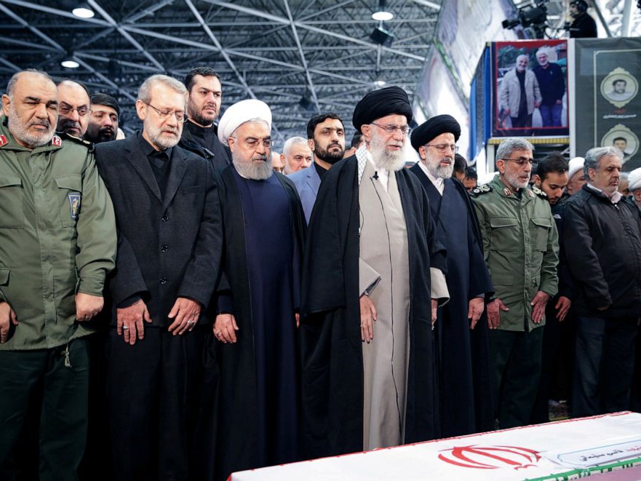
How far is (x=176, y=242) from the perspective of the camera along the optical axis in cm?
268

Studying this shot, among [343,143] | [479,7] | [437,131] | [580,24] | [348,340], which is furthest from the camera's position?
[479,7]

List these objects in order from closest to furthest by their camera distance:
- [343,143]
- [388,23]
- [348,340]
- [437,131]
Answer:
[348,340] → [437,131] → [343,143] → [388,23]

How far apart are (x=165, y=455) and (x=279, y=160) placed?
4197 millimetres

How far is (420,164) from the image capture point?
11.5ft

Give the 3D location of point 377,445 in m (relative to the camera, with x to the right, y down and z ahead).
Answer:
(0.26, 0.95, 2.68)

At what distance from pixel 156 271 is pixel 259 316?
1.77 ft

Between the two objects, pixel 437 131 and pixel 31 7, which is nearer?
pixel 437 131

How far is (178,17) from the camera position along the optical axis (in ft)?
42.3

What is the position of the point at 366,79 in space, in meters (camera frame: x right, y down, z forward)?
(1.35, -4.74, 17.10)

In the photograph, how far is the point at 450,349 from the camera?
3.18 meters

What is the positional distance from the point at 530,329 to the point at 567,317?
774 millimetres

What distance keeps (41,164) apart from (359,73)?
49.8 feet

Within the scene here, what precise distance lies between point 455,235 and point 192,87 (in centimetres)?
192

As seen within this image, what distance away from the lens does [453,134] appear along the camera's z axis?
3430mm

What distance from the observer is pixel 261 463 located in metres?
2.74

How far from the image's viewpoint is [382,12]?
35.4ft

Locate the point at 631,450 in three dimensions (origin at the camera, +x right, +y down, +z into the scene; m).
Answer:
(0.68, 0.46, 1.26)

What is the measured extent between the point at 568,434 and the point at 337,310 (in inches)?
56.2

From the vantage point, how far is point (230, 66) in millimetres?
15804

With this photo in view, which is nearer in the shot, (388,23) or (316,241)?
(316,241)

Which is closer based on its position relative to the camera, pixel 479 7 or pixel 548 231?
pixel 548 231

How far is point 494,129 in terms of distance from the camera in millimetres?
5944
